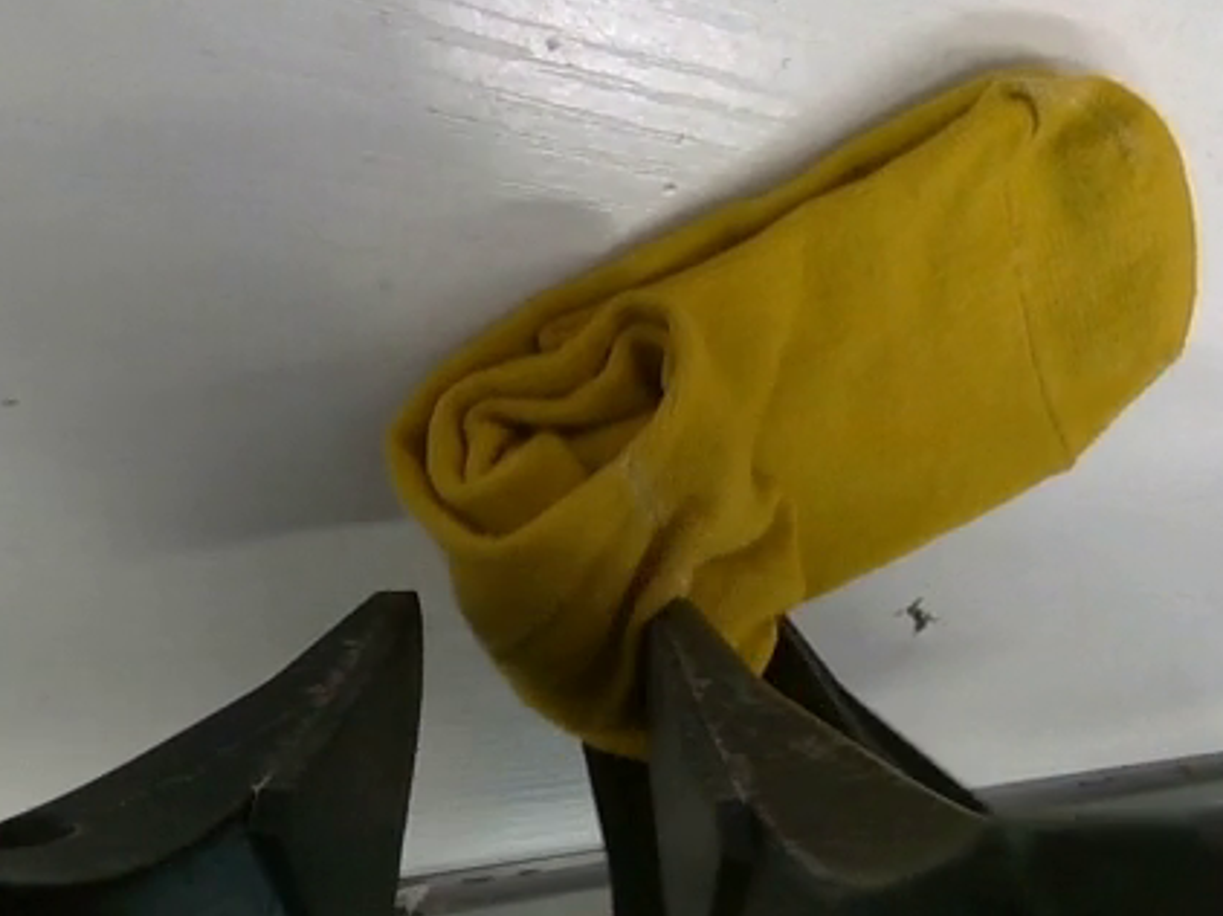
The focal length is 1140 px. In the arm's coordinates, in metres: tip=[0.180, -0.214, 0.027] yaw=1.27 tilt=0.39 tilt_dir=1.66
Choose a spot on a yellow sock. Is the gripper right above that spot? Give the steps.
Yellow sock: pixel (827, 372)
Going straight down, the gripper lands at: (528, 615)
Offset right in the image ~ 0.048 m
Offset up in the image ~ 0.019 m
Image right, in the arm's axes = (cos(yaw), sin(yaw)) = (cos(1.27), sin(1.27)) = (0.296, 0.955)
Image up, in the arm's axes = (-sin(yaw), cos(yaw)) = (-0.955, 0.296)
Move = offset right * image right + offset up * image up = 0.048 * (0.296, 0.955) + 0.019 * (-0.955, 0.296) = (-0.004, 0.051) m
Target = tip + move = (0.180, -0.214) + (-0.004, 0.051) = (0.176, -0.163) m
Length of the move = sqrt((-0.004)**2 + 0.051**2) = 0.051 m
Lined up (within 0.02 m)? 0.051 >= 0.02, so no
